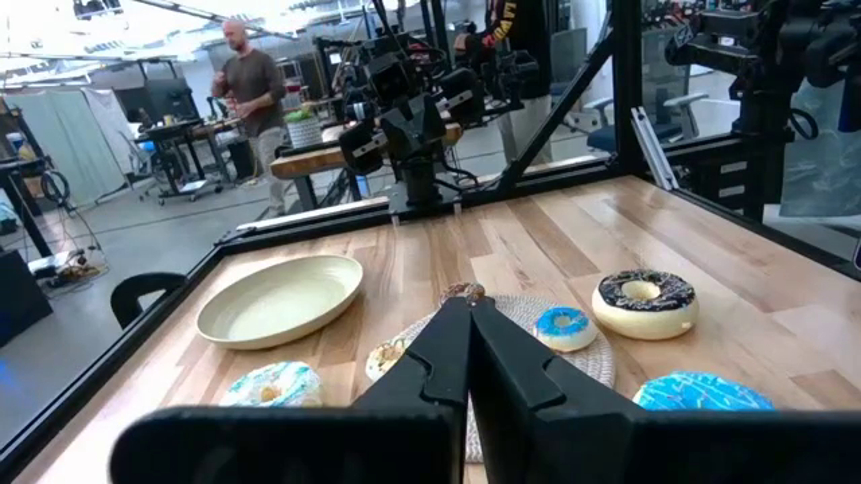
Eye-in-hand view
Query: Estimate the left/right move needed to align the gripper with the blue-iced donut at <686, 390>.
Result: Compared with the fingertips, the blue-iced donut at <686, 390> sits off to the side by 15.3 cm right.
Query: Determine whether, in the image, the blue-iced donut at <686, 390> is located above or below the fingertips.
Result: The blue-iced donut at <686, 390> appears below the fingertips in the image.
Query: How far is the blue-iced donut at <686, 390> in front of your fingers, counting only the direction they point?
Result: To be level with the blue-iced donut at <686, 390>, the gripper must still advance 13.4 cm.
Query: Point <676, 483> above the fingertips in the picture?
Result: No.
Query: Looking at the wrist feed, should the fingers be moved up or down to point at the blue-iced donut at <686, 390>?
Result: In the wrist camera frame, the gripper points at the blue-iced donut at <686, 390> by going down.
